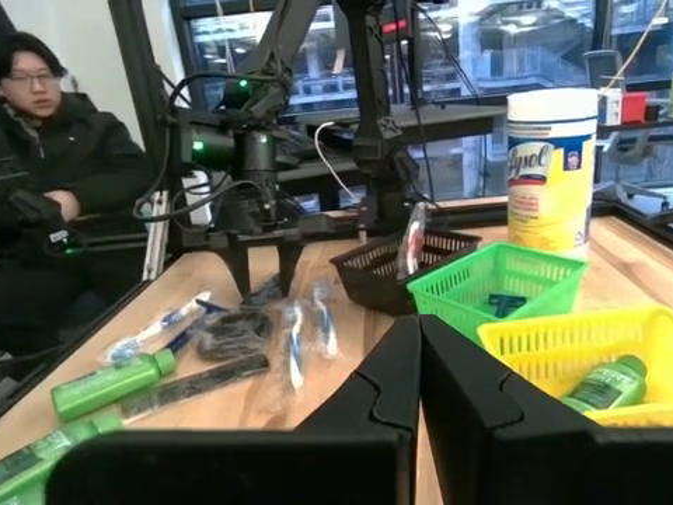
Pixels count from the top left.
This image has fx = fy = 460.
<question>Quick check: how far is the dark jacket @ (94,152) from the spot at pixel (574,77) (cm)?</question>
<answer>323 cm</answer>
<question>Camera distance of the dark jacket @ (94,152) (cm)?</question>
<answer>180 cm</answer>
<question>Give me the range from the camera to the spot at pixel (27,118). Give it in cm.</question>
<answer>178 cm</answer>
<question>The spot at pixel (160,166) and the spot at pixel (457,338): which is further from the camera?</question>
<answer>The spot at pixel (160,166)</answer>
